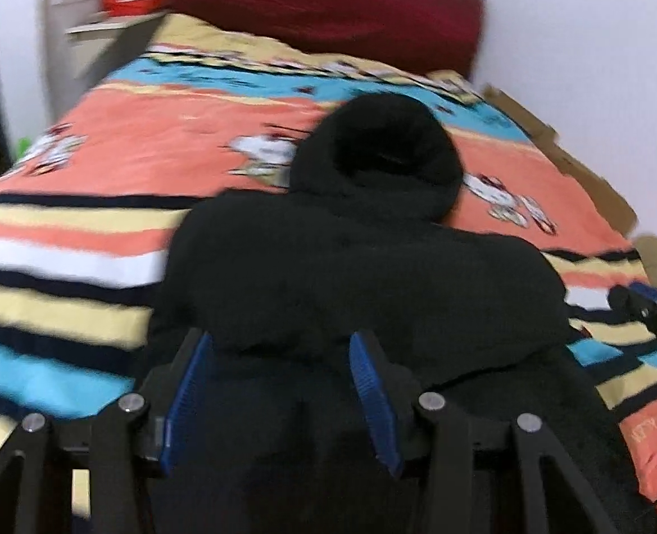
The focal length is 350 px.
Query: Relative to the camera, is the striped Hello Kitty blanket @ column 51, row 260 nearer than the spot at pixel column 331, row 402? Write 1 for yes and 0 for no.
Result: 0
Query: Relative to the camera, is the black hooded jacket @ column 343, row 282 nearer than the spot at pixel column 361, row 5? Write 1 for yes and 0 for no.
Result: 1
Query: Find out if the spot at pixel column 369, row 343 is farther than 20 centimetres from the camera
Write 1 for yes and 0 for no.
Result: 0
